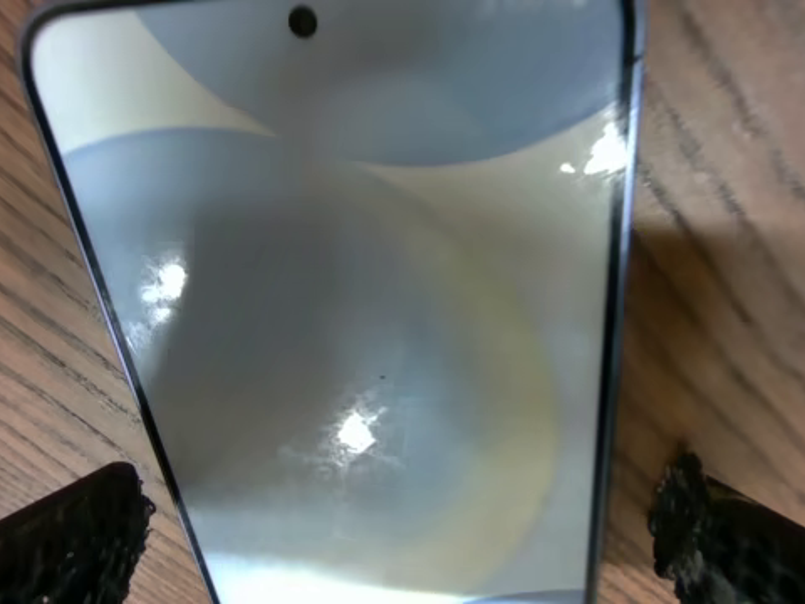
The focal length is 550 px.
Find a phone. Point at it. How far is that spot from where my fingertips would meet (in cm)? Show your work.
Where the fingertips would meet: at (405, 495), depth ≈ 9.5 cm
Phone: at (359, 287), depth ≈ 7.7 cm
Ahead = object depth - fingertip depth = 7.7 - 9.5 = -1.8 cm
Right of the fingertips ≈ -0.6 cm
Down from the fingertips ≈ -3.6 cm
Total distance = √(ahead² + right² + down²) = √((-1.8)² + (-0.6)² + (-3.6)²) = 4.1 cm
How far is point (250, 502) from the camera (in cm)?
9.6
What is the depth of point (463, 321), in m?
0.079
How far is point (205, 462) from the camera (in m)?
0.093
